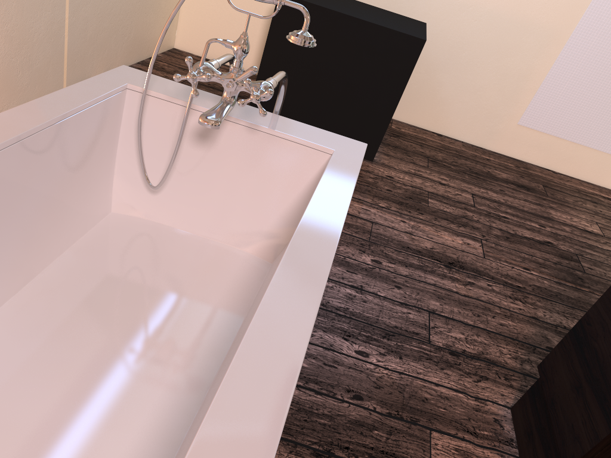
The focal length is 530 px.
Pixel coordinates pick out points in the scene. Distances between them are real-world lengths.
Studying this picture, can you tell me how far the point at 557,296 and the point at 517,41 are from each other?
2.21 m

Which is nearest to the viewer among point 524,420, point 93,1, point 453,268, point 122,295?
point 122,295

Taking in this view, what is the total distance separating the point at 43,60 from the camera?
9.01 feet

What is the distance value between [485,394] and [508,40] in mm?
3005

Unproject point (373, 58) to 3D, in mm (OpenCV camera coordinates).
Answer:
(396, -1111, 3068)

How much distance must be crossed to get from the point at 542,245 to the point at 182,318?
2.39 m

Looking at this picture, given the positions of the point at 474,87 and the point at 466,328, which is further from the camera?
the point at 474,87

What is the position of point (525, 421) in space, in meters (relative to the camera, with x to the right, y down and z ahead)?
(0.71, 0.55, 1.71)

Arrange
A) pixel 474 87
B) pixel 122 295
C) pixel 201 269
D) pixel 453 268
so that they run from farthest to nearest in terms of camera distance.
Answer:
pixel 474 87 → pixel 453 268 → pixel 201 269 → pixel 122 295

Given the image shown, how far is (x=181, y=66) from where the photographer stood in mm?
4009

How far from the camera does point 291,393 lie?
722 millimetres

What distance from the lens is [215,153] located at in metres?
1.56

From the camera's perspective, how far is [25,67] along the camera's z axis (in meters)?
2.62

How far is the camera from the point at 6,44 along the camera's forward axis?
2.43 metres

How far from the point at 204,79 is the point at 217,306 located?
571mm

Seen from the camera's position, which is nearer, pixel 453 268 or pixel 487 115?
pixel 453 268

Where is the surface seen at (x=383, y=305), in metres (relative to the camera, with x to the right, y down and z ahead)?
(0.32, 0.22, 2.13)

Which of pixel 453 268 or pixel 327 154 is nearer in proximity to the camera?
pixel 327 154

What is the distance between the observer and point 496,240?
2.91 metres

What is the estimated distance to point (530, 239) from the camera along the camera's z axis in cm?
305

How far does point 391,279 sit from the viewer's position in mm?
2300

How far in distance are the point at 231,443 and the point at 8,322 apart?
78cm

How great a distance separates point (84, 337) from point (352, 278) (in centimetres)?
124
